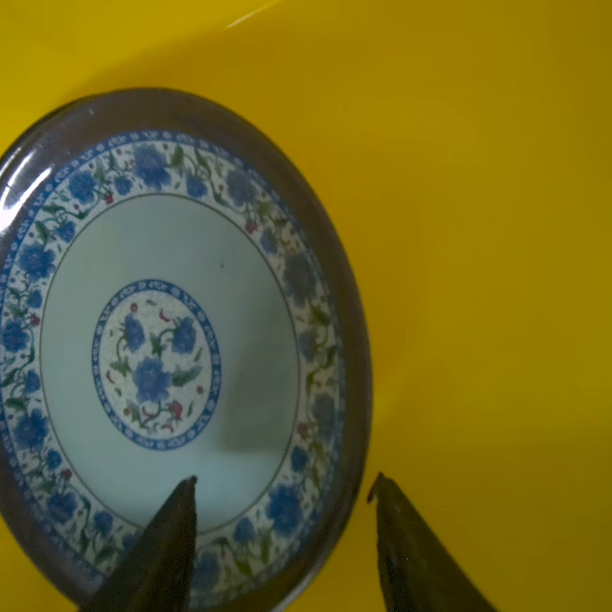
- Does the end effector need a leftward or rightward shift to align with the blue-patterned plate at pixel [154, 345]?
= left
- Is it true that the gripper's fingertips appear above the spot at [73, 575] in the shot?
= yes
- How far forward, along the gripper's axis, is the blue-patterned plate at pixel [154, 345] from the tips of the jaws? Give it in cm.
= 3.7
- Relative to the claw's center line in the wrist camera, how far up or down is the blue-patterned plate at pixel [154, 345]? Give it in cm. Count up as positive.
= 2.2
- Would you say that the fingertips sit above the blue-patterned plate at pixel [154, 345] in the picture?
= no
